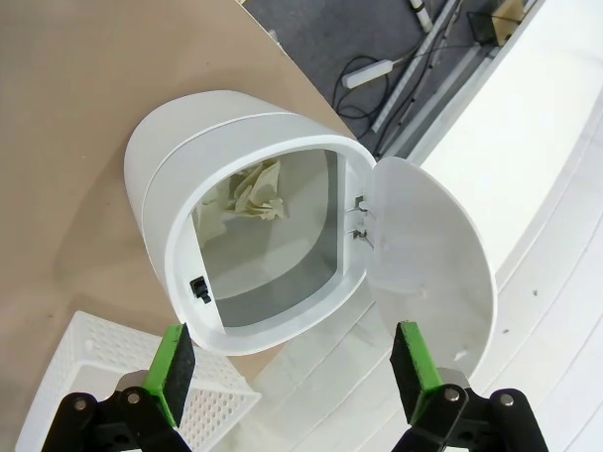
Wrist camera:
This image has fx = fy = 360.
Check which of the open bin near (161, 170) and the surface at (42, 405) is farther from the camera. Reply in plain English.
My answer is the surface at (42, 405).
Which is the more faraway one, the surface at (537, 126) or the lid near (429, 260)? Reply in plain English.
The more distant is the surface at (537, 126).
How much extra depth does the surface at (282, 265) have over the surface at (238, 325)? Reply in plain English.
That's about 6.2cm.
Measure how far the lid near (429, 260) and the open bin near (161, 170) are from each other. Reply in plain English.
Around 13.6cm.
